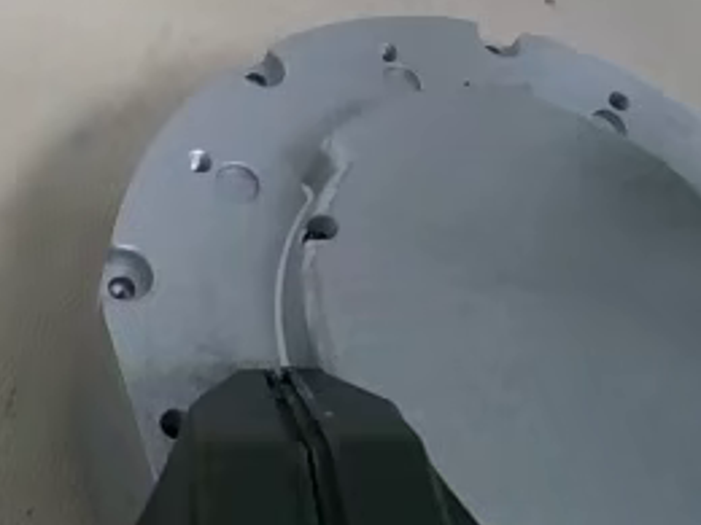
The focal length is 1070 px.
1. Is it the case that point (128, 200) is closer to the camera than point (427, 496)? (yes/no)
No.
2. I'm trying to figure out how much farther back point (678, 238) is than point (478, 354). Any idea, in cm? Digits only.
2.1
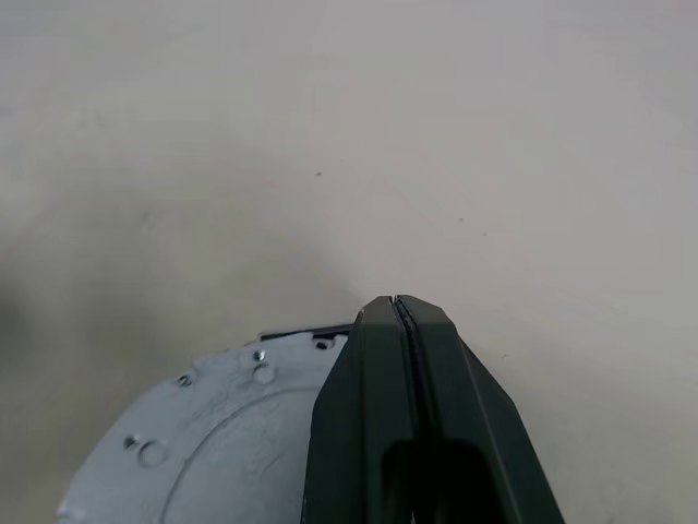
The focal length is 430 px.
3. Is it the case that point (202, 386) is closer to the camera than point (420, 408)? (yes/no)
No.
